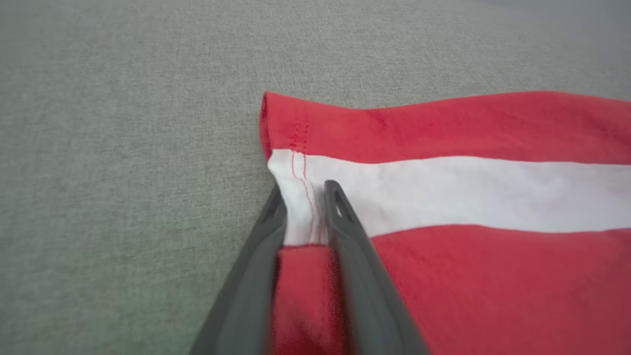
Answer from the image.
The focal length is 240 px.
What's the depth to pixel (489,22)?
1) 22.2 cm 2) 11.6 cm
1)

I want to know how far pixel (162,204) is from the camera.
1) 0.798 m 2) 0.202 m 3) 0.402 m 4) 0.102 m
4)

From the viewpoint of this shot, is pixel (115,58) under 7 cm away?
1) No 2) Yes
1)

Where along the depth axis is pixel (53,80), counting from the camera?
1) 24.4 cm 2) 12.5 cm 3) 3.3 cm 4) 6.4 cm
2)

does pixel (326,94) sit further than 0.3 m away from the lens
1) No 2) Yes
1)

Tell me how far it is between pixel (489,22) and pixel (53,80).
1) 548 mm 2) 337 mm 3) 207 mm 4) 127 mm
2)

